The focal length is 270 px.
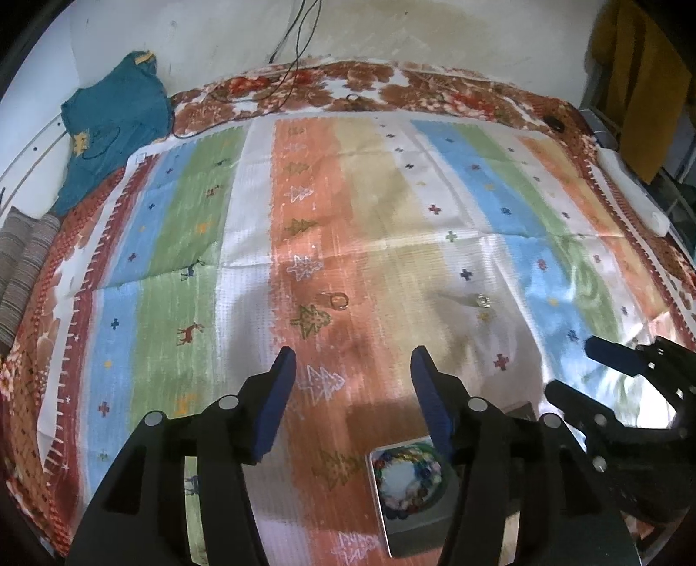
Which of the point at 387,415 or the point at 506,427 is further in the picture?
the point at 387,415

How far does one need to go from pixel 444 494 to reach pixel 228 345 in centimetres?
25.8

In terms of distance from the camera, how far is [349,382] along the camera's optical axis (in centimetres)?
24.1

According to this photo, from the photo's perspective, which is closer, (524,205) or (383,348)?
(383,348)

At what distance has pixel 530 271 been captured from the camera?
0.316 m

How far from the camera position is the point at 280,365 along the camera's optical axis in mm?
105

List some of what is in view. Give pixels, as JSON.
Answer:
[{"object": "small thin ring", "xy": [338, 301]}, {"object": "crumpled teal garment", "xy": [113, 122]}]

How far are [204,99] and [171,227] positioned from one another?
1.795 feet

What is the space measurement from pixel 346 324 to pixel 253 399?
0.642 feet

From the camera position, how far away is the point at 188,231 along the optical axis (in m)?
0.328

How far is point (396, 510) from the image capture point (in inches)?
6.73

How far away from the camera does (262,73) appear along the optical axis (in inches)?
24.47

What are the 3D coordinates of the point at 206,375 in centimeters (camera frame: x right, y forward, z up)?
(-14.7, 23.0, -8.8)

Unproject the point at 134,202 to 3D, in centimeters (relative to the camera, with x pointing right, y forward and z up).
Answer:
(-42.5, 37.3, 16.6)

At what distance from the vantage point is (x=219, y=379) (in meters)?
0.229

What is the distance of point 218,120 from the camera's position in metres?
0.527

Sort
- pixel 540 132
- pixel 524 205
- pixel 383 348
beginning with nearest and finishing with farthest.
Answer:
pixel 383 348
pixel 524 205
pixel 540 132

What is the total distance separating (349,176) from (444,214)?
160 mm
